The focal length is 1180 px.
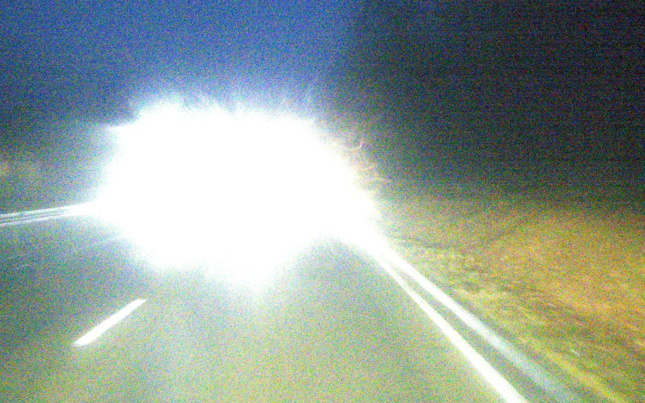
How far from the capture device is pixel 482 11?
38.5m

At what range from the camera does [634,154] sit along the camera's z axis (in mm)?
23604

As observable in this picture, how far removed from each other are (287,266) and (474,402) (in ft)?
41.0

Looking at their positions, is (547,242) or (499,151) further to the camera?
(499,151)

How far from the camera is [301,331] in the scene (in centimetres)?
1220

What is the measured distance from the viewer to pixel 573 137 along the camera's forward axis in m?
31.4

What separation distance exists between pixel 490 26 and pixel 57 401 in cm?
3135

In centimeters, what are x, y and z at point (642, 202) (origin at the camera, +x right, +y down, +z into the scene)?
(522, 1, 1933)

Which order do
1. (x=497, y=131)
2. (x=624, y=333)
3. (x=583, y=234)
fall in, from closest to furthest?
(x=624, y=333), (x=583, y=234), (x=497, y=131)

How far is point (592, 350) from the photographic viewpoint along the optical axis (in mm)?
9858

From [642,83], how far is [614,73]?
6.94 ft

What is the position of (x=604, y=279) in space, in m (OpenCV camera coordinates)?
(3.40, 0.94, 14.28)

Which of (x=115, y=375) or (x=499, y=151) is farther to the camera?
(x=499, y=151)

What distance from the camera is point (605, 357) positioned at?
9573mm

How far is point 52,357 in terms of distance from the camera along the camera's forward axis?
402 inches

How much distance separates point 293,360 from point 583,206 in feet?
45.6

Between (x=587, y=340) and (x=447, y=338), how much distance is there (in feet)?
5.63

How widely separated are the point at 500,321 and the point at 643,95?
35.8ft

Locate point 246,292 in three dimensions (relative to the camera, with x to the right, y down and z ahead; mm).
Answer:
(-1016, 1208, 15815)

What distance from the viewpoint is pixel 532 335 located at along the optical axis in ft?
35.9

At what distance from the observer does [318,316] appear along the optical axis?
13380 millimetres

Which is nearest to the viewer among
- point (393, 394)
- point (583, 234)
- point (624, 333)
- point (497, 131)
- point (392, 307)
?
point (393, 394)

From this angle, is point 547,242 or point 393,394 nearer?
point 393,394
